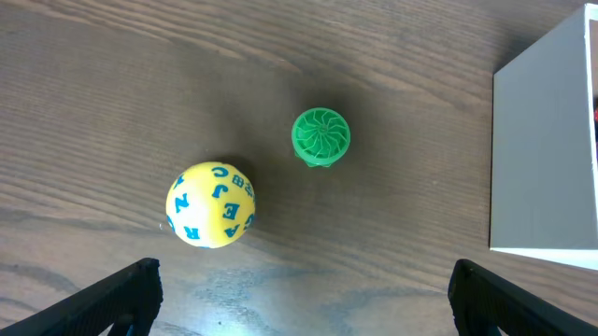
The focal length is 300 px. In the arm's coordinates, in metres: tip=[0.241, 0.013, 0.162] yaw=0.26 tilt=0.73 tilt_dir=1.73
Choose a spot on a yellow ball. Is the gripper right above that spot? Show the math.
Yellow ball: pixel (210, 200)
Where the gripper would land: (281, 261)
Offset right in the picture: about -0.051 m
Offset up in the picture: about 0.041 m
Picture right, in the arm's axes = (cos(yaw), sin(yaw)) = (cos(0.26), sin(0.26)) = (0.966, 0.257)
Picture up, in the arm's axes = (-sin(yaw), cos(yaw)) = (-0.257, 0.966)
Move = offset right * picture right + offset up * picture up = -0.051 * (0.966, 0.257) + 0.041 * (-0.257, 0.966) = (-0.060, 0.026) m
Target = tip + move = (0.241, 0.013) + (-0.060, 0.026) = (0.181, 0.039) m
Distance to move = sqrt((-0.060)^2 + 0.026^2) = 0.065 m
Lined up (within 0.02 m)? 0.065 >= 0.02, so no
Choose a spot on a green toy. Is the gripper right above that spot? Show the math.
Green toy: pixel (320, 134)
Where the gripper would land: (281, 261)
Offset right in the picture: about 0.030 m
Offset up in the picture: about 0.106 m
Picture right, in the arm's axes = (cos(yaw), sin(yaw)) = (cos(0.26), sin(0.26)) = (0.966, 0.257)
Picture up, in the arm's axes = (-sin(yaw), cos(yaw)) = (-0.257, 0.966)
Move = offset right * picture right + offset up * picture up = 0.030 * (0.966, 0.257) + 0.106 * (-0.257, 0.966) = (0.002, 0.110) m
Target = tip + move = (0.241, 0.013) + (0.002, 0.110) = (0.243, 0.123) m
Distance to move = sqrt(0.002^2 + 0.110^2) = 0.110 m
Lined up (within 0.02 m)? 0.110 >= 0.02, so no
